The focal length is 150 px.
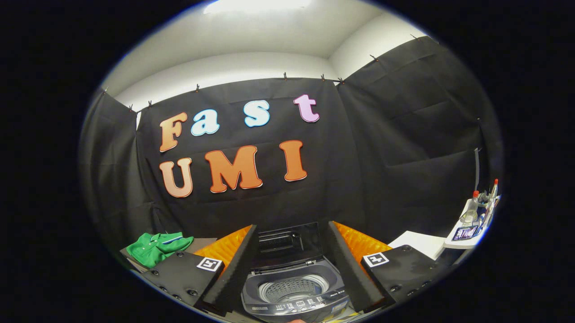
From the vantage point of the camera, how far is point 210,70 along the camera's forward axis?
3.457 feet

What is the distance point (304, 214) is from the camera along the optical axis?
1.022 m

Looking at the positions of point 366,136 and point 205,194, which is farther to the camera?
point 366,136

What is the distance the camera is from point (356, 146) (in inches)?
47.57

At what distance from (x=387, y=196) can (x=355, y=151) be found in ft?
1.742

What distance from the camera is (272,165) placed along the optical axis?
1017 millimetres

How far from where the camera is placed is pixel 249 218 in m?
0.953

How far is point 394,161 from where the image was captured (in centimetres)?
87.1

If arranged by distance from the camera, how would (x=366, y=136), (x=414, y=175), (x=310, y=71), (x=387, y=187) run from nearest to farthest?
(x=414, y=175), (x=387, y=187), (x=366, y=136), (x=310, y=71)

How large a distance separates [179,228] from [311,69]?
236.0cm

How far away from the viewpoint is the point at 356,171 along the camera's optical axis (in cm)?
115.4

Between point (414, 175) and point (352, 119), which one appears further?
point (352, 119)

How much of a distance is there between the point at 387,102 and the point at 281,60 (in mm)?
1303

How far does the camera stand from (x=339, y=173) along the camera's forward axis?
1.118 meters

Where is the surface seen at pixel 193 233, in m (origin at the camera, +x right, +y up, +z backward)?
(-0.827, -0.677, -0.865)

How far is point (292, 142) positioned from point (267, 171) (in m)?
0.303

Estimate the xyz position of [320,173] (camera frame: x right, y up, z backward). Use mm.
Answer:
(223, -83, -1088)
